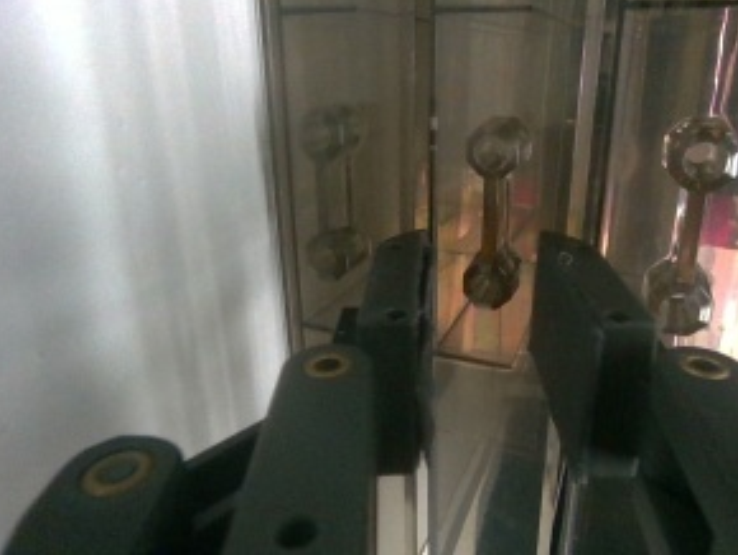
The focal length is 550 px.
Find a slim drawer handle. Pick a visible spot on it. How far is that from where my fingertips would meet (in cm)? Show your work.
Where the fingertips would meet: pixel (470, 291), depth ~ 11.2 cm
Slim drawer handle: pixel (492, 215), depth ~ 9.2 cm
Forward = object depth - fingertip depth = 9.2 - 11.2 = -2.0 cm
Right of the fingertips ~ 0.2 cm
Down from the fingertips ~ -1.4 cm
Straight-line distance = sqrt(forward**2 + right**2 + down**2) = sqrt((-2.0)**2 + 0.2**2 + (-1.4)**2) = 2.4 cm
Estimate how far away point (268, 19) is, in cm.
11.1
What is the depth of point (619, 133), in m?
0.096
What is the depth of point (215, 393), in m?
0.114
